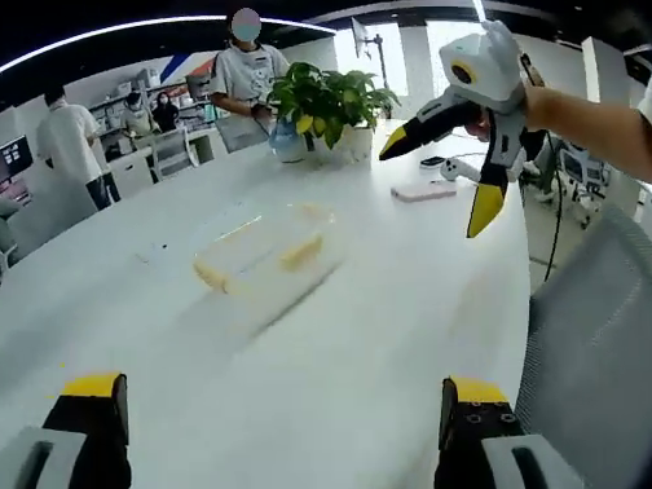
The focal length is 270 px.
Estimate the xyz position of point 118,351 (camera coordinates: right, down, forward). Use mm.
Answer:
(-252, 133, 247)

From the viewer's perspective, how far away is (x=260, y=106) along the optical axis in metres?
1.307

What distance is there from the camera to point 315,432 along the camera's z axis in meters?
0.185

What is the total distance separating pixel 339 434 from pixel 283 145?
833 mm

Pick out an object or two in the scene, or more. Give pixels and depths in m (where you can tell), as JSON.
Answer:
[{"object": "potted plant", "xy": [333, 108], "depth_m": 0.688}, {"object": "clear plastic food container", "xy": [267, 256]}]

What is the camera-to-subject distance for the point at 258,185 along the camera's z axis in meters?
0.719

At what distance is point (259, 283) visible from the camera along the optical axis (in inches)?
10.64

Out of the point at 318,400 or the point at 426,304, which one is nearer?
the point at 318,400

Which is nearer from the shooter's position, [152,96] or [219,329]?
[219,329]

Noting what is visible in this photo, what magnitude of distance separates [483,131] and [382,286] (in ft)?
0.747

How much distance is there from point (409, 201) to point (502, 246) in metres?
0.220

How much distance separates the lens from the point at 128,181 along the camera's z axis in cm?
225.9

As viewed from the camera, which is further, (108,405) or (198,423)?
(198,423)

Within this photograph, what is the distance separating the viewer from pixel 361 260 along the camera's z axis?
38.8 centimetres

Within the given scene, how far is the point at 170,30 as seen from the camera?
3494 mm

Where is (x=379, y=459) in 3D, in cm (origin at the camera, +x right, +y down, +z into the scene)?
(4.8, 16.4, 16.0)

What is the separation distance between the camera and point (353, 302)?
0.317 meters

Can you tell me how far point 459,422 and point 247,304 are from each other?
235 millimetres
